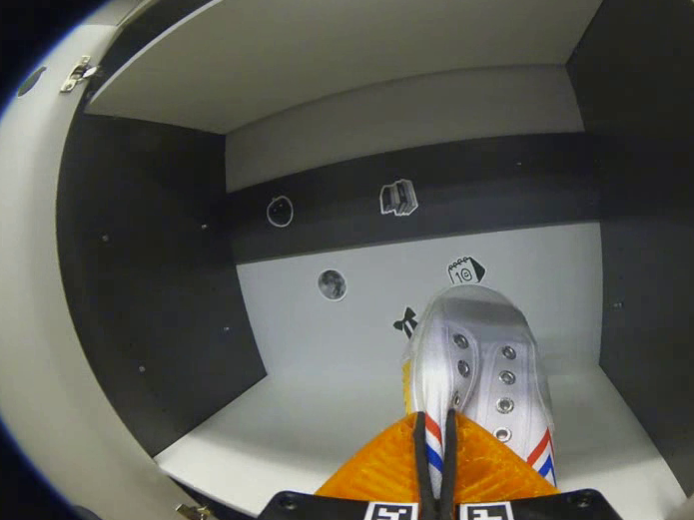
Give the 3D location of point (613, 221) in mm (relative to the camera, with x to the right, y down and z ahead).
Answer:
(252, -50, 228)

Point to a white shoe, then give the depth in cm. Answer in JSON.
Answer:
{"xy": [478, 361], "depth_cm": 14.2}

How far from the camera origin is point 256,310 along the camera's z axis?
0.457 metres

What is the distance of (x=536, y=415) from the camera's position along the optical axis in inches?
4.65

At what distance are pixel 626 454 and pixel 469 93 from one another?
0.445 metres

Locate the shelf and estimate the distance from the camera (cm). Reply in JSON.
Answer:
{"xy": [274, 431], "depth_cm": 31.2}

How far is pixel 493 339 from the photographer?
0.497ft

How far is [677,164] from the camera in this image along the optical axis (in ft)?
0.346

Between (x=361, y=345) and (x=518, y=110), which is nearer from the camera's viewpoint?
(x=518, y=110)

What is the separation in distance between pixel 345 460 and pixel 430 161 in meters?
0.359

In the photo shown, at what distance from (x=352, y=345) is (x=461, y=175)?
0.888 ft

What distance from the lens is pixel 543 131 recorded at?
27.6cm

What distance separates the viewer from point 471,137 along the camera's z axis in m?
0.309

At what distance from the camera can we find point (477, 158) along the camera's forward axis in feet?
1.018

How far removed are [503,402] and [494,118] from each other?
322 millimetres

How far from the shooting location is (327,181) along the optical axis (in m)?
0.383

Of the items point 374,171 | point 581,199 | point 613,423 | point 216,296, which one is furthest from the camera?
point 216,296

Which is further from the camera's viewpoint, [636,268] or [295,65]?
[295,65]

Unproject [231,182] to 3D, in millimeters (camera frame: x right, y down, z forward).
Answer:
(-179, -130, 445)
